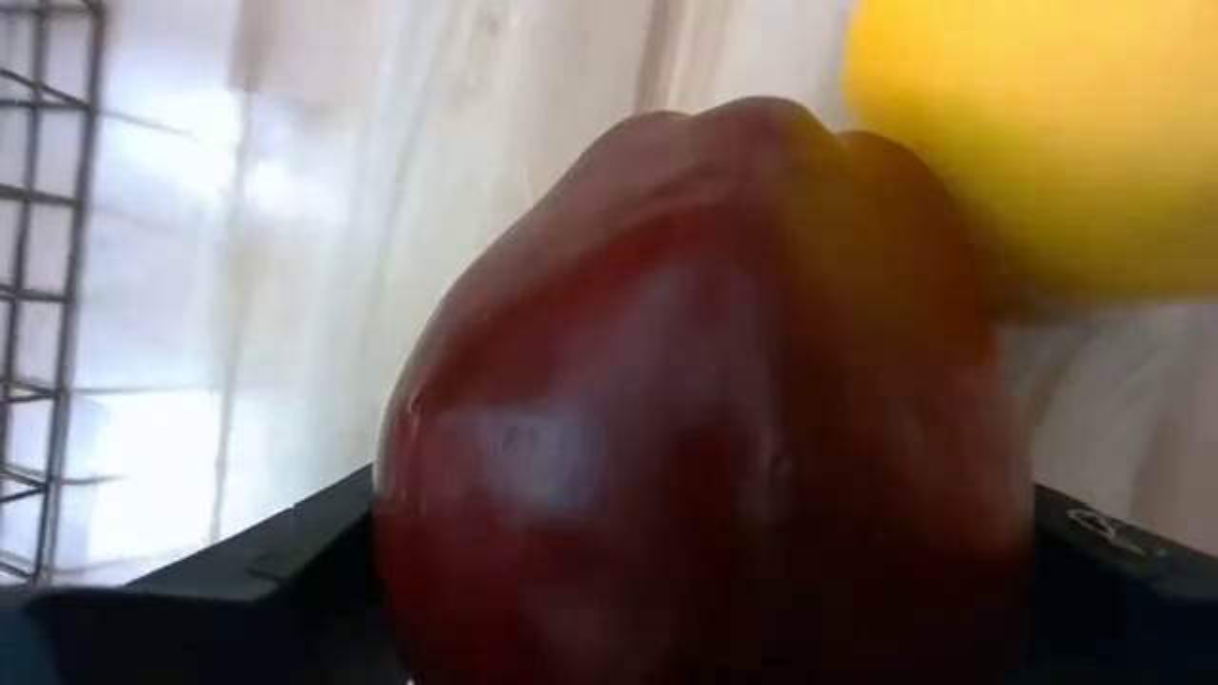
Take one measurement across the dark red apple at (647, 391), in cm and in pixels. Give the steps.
Real span ≈ 7.1 cm
Endpoints: (394, 391), (1001, 391)
Span in the image = 1001 - 394 = 607 px
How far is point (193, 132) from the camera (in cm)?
16.8
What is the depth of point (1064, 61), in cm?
6.9
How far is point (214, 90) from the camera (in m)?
0.166
